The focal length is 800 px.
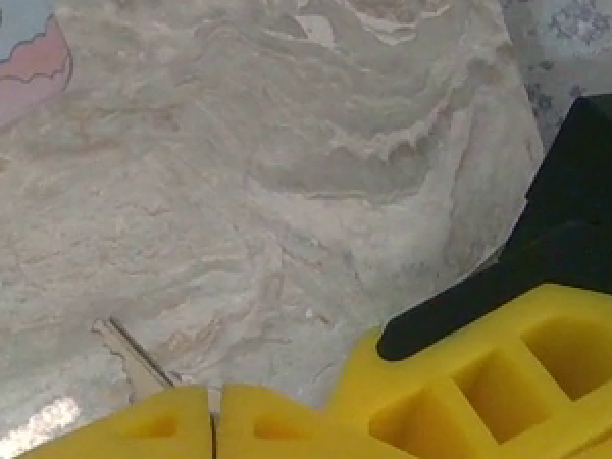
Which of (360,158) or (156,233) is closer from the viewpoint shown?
(156,233)

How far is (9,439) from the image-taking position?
1.090 ft

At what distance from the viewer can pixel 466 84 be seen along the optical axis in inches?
23.97

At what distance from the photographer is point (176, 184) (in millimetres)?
403

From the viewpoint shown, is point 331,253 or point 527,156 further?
point 527,156

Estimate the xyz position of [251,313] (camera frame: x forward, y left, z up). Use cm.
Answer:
(43.7, 3.0, -4.4)

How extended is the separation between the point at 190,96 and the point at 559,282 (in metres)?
0.321

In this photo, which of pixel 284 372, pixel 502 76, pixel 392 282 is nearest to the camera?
pixel 284 372

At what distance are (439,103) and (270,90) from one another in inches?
6.72

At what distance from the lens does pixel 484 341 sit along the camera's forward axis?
11.1 cm

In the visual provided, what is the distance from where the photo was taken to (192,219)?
41.0 centimetres

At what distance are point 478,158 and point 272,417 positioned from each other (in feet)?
1.809

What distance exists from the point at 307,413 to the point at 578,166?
0.082m

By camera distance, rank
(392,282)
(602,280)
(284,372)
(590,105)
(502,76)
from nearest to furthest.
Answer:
(602,280), (590,105), (284,372), (392,282), (502,76)

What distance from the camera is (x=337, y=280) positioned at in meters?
0.489

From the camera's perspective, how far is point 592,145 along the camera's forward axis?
0.141 metres

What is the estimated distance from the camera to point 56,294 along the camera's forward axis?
35.1 cm

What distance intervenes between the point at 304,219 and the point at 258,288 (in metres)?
0.055

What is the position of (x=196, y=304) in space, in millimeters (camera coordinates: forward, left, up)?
(409, 56, -38)

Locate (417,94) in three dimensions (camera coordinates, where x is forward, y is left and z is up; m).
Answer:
(0.563, -0.076, 0.094)

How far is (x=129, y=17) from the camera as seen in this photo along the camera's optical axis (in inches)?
15.16

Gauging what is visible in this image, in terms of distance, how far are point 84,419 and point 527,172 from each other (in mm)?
432

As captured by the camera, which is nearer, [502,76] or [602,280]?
[602,280]
